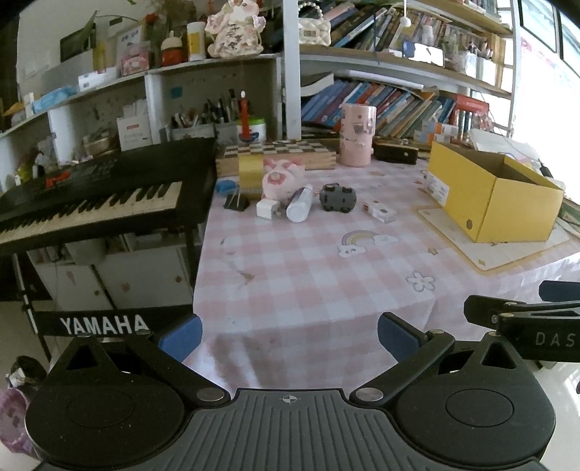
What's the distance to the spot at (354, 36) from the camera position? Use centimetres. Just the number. 62.1
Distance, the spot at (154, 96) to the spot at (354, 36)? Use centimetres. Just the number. 64.0
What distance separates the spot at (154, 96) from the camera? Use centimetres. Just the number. 65.4
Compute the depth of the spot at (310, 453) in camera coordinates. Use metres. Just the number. 0.042
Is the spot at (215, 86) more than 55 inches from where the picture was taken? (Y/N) N
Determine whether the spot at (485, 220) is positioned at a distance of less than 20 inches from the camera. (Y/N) Y
